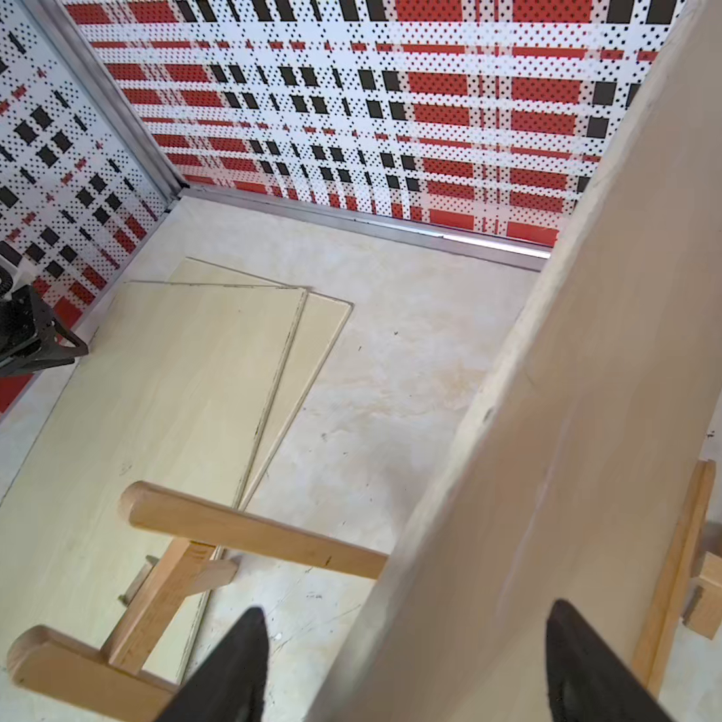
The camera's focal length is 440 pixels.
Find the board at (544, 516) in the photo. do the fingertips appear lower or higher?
Lower.
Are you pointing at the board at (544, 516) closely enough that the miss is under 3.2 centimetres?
No.
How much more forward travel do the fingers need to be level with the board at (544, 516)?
5.7 centimetres.
